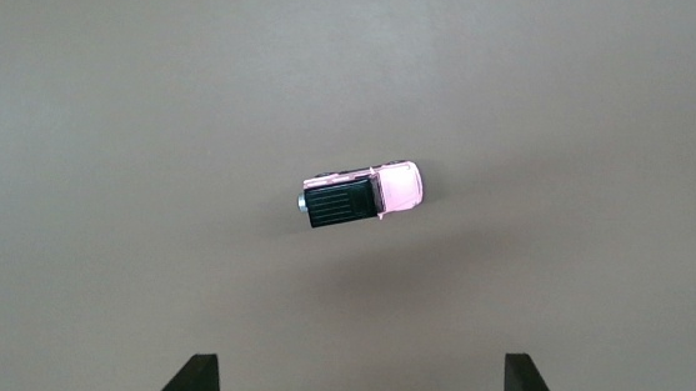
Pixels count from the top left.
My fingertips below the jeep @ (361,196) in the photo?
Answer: yes
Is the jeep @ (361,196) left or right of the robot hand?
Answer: left
